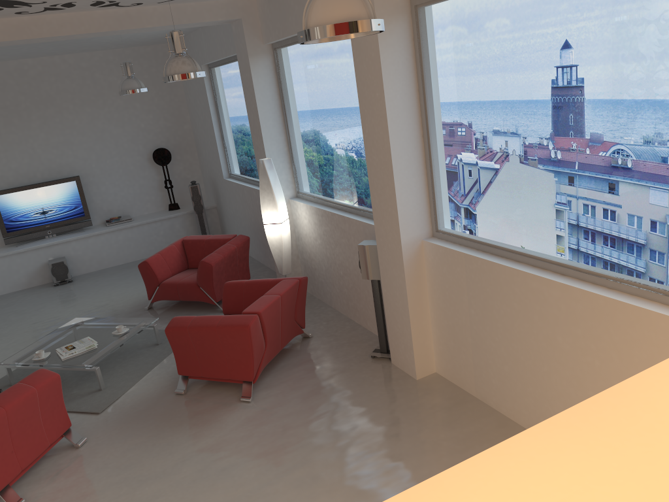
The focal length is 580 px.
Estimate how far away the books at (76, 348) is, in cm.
586.9
